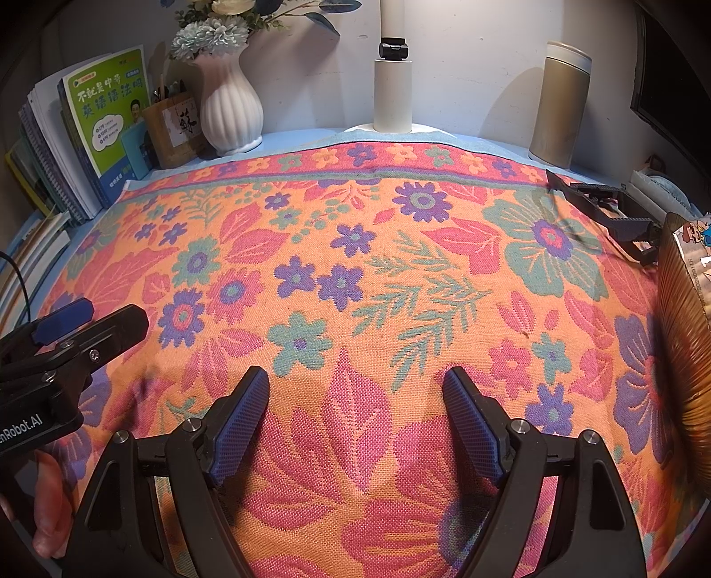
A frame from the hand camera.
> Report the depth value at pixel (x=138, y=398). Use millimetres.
111
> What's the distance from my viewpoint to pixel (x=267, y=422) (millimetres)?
109
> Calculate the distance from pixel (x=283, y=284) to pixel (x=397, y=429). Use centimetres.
10.3
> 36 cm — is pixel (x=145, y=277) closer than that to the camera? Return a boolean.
True
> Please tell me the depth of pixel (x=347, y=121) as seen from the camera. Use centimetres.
36.4
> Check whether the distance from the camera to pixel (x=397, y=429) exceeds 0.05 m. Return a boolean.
True
